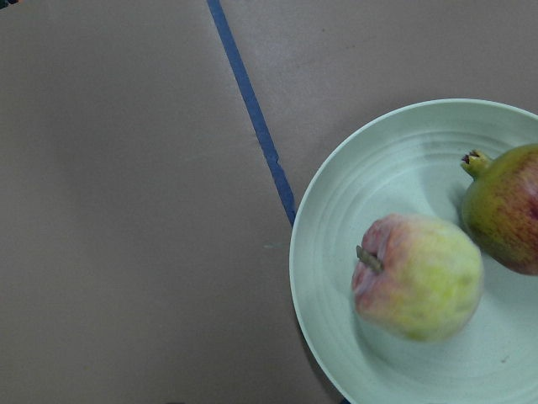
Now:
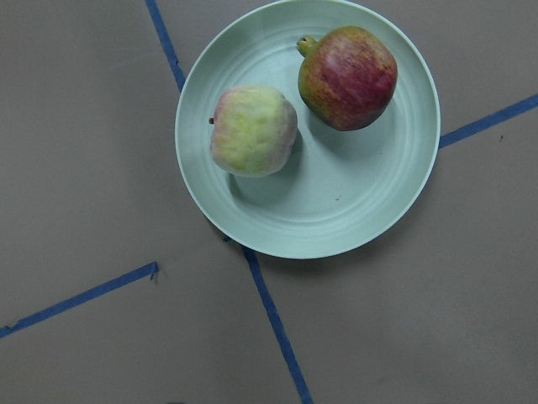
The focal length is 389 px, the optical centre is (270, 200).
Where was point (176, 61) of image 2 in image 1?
[276, 158]
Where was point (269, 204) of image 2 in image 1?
[408, 362]
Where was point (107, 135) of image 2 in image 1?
[174, 249]
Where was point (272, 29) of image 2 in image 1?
[413, 132]
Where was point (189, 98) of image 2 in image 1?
[306, 215]
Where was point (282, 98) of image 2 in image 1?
[467, 236]
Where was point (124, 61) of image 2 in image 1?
[204, 152]
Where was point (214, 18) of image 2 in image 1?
[326, 110]
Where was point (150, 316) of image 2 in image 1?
out of view
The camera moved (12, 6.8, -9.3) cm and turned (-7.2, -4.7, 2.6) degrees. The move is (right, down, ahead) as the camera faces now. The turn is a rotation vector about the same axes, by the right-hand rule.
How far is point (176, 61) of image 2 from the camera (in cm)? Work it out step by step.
Match in image 1: (276, 158)
Lens distortion: small
Corrected for the turn = (276, 158) rotated by (7.2, 4.7, -2.6) degrees = (305, 106)
Disparity in x = 305 − 176 = 129 px
Pixels from centre = 305 − 270 = 35 px
Depth = (focal length × move right − pixels from centre × move ahead) / disparity = (389 × 12 − 35 × (-9.3)) / 129 = (4668 − (-325.5)) / 129 = 4993.5 / 129 = 38.7 cm
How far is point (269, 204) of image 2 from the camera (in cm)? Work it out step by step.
Match in image 1: (408, 362)
Lens distortion: small
Corrected for the turn = (408, 362) rotated by (7.2, 4.7, -2.6) degrees = (444, 305)
Disparity in x = 444 − 269 = 175 px
Pixels from centre = 444 − 270 = 174 px
Depth = (focal length × move right − pixels from centre × move ahead) / disparity = (389 × 12 − 174 × (-9.3)) / 175 = (4668 − (-1618.2)) / 175 = 6286.2 / 175 = 35.9 cm
